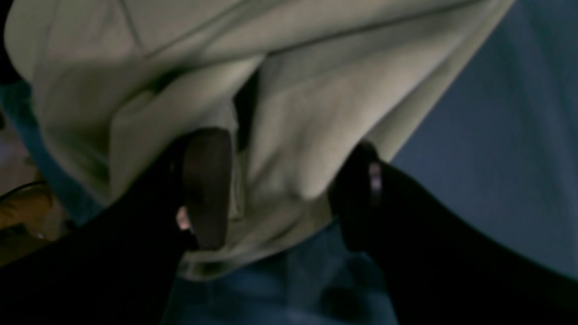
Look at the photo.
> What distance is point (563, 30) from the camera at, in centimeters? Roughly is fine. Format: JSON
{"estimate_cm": 9}
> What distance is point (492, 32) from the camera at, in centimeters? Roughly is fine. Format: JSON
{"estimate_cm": 9}
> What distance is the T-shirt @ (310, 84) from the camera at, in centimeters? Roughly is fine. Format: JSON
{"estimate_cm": 9}
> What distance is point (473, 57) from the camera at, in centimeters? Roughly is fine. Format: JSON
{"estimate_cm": 9}
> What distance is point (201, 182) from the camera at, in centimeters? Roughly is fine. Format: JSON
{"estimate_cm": 8}
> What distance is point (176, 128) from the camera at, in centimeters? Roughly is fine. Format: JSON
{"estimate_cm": 9}
